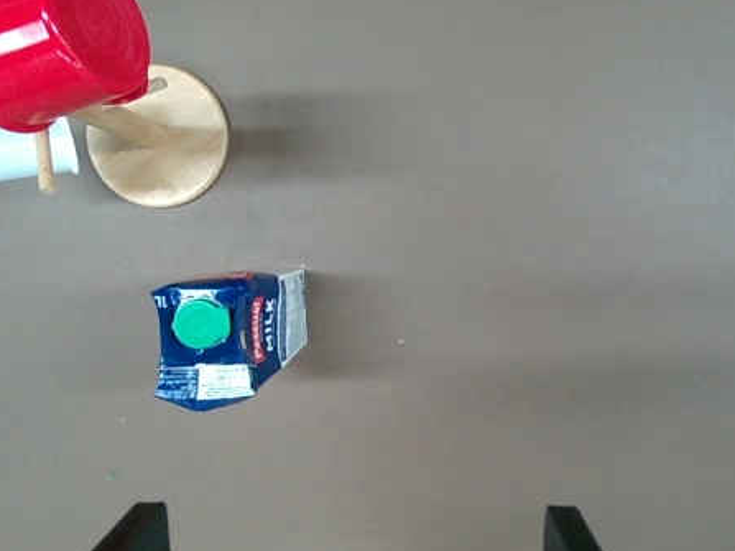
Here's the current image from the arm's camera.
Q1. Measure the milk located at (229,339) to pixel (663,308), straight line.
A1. 40.6 cm

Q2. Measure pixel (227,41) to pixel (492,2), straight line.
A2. 23.9 cm

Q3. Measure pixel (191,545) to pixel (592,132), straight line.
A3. 54.7 cm

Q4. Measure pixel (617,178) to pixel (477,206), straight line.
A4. 13.1 cm

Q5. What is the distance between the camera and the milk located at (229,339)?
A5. 40.3 cm

